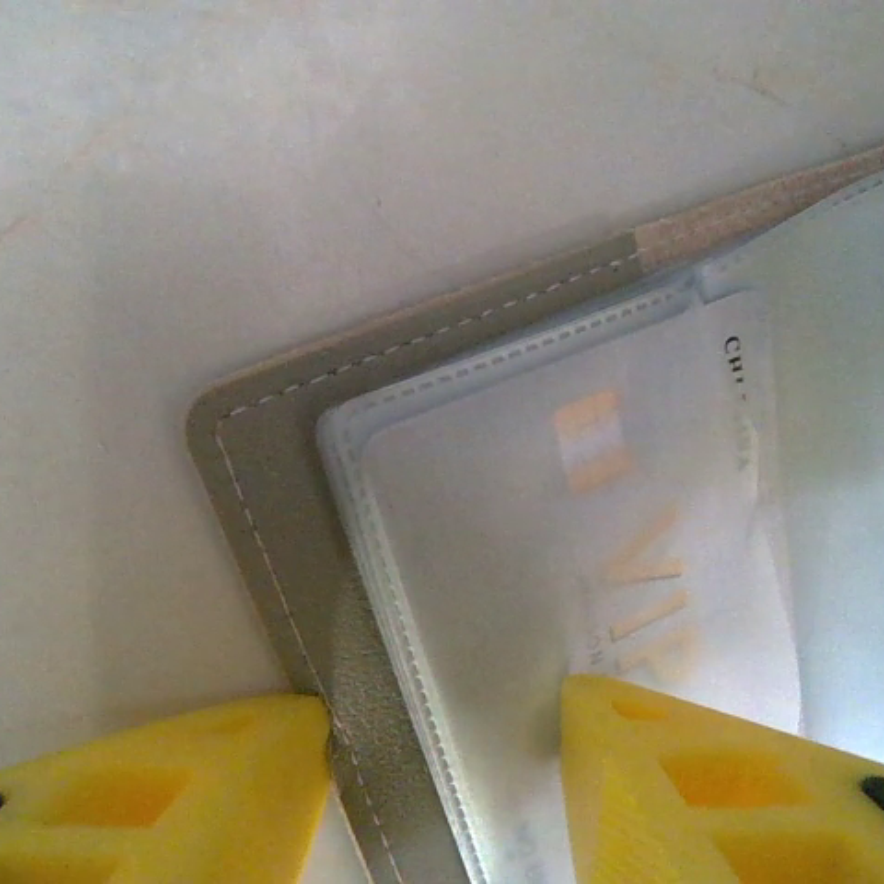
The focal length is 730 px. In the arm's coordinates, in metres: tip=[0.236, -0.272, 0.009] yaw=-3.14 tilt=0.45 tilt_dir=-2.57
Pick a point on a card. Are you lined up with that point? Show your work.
Card: pixel (673, 535)
Where the gripper would land: (427, 710)
Offset right in the picture ~ 0.031 m
Offset up in the picture ~ 0.022 m
Picture right, in the arm's axes = (cos(yaw), sin(yaw)) = (cos(-3.14), sin(-3.14)) = (-1.000, -0.002)
Picture up, in the arm's axes = (-sin(yaw), cos(yaw)) = (0.002, -1.000)
Move = offset right * picture right + offset up * picture up = 0.031 * (-1.000, -0.002) + 0.022 * (0.002, -1.000) = (-0.031, -0.022) m
New position = tip + move = (0.236, -0.272) + (-0.031, -0.022) = (0.205, -0.294) m
Length of the move = sqrt((-0.031)**2 + (-0.022)**2) = 0.038 m
Lined up (within 0.02 m)? 0.038 >= 0.02, so no
